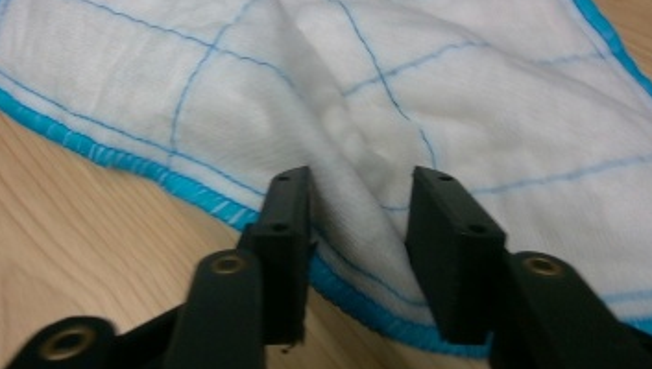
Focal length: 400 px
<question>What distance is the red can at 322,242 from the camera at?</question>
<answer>red can not found</answer>
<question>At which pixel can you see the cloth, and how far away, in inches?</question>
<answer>364,82, 4.9 inches</answer>
